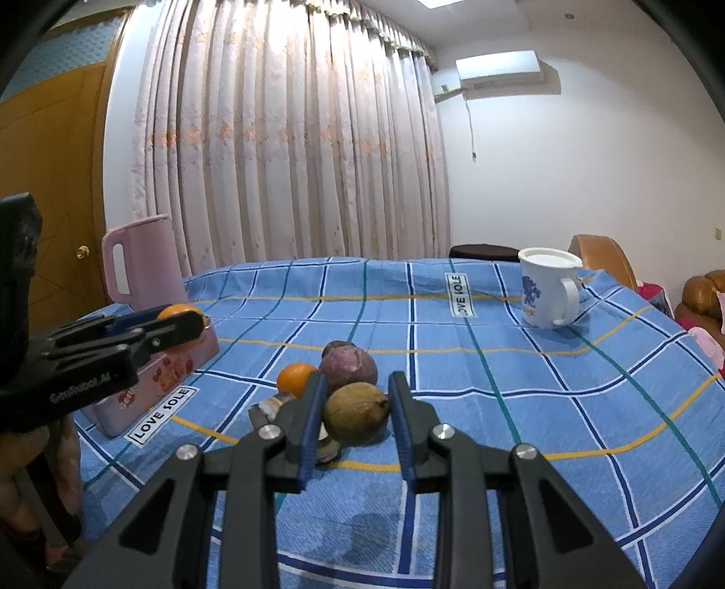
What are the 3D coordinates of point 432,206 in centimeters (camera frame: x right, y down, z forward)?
(68.8, -91.5, 226.2)

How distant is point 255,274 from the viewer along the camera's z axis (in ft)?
1.803

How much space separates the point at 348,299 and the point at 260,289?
188 millimetres

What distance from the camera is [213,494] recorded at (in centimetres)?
6.1

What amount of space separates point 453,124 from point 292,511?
2.912 m

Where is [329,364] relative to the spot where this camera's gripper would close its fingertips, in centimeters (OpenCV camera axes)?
(-2.0, 0.6, 8.6)

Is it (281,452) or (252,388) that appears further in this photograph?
(252,388)

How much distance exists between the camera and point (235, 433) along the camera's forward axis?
0.633ft

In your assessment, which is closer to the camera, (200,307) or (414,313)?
(414,313)

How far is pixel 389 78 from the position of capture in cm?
163.5

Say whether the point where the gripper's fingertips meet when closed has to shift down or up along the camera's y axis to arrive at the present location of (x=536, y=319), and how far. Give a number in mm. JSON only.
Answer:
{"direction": "up", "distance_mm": 24}

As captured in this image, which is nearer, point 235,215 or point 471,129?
point 235,215

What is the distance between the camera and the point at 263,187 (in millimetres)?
1284

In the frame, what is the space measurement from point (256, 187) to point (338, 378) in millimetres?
1307

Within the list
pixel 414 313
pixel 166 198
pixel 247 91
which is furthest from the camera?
pixel 247 91

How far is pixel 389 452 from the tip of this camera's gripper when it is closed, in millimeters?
76

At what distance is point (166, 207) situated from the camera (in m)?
0.900

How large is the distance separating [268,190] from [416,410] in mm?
1452

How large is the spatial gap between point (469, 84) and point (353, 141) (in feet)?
5.019

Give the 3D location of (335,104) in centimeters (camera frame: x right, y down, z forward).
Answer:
(-11.2, -125.9, 136.1)

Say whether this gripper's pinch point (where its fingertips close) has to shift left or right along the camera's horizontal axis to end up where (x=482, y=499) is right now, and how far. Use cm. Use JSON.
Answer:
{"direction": "right", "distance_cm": 2.9}

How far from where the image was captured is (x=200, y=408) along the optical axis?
220 mm

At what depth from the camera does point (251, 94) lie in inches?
40.28

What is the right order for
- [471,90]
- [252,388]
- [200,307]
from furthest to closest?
1. [471,90]
2. [200,307]
3. [252,388]

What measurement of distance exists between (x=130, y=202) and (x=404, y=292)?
1122 mm

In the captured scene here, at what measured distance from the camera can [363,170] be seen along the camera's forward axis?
1.652 meters

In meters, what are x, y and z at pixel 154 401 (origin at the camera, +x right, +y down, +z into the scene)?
(-0.207, 0.094, 0.223)
